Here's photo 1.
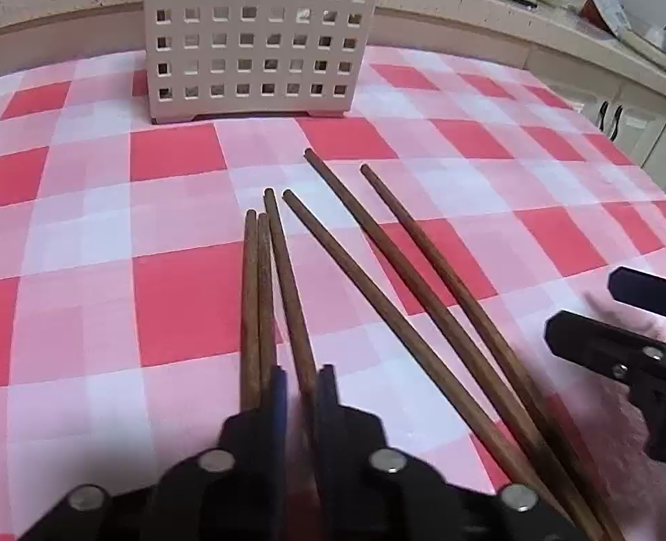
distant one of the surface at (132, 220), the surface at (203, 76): The surface at (203, 76).
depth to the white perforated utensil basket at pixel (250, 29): 9 inches.
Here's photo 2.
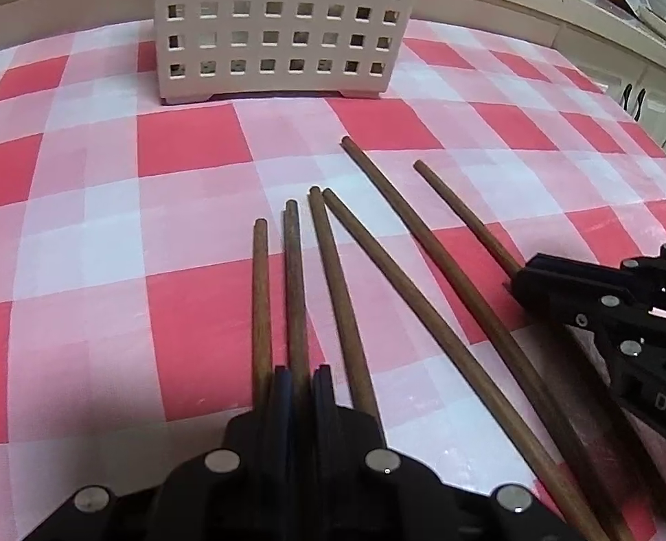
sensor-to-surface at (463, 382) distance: 6 inches.
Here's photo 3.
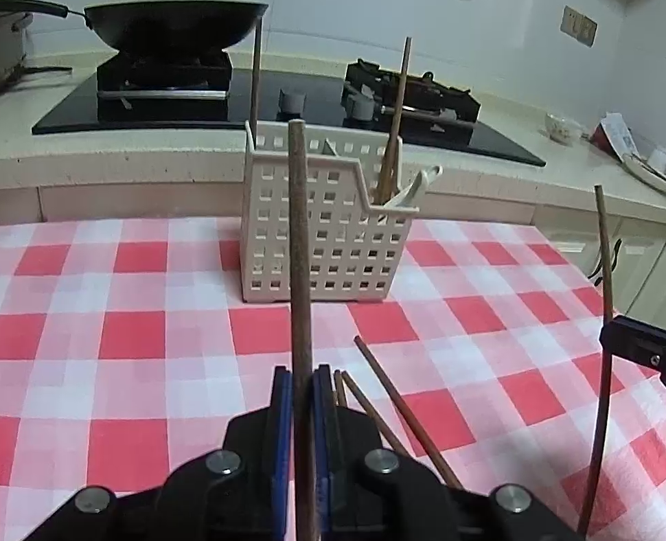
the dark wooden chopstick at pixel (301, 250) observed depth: 5 inches.
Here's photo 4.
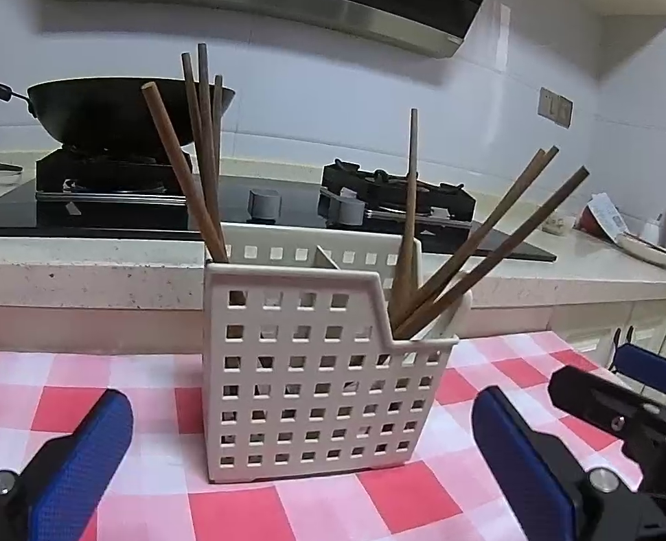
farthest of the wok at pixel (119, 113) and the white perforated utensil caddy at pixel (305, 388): The wok.
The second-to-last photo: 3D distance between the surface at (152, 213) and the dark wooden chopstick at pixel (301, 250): 16 inches.
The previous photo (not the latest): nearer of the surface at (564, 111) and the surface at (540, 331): The surface at (540, 331).
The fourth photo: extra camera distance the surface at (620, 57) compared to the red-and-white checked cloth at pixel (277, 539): 35 inches.
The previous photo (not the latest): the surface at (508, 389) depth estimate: 14 inches.
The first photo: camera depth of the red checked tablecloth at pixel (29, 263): 6 inches.
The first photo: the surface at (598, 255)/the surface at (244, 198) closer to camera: The surface at (244, 198).
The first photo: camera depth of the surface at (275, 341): 6 inches.
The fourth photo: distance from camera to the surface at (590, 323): 25 inches.
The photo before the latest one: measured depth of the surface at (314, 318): 15 inches.
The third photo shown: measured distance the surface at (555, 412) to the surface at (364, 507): 13 inches.
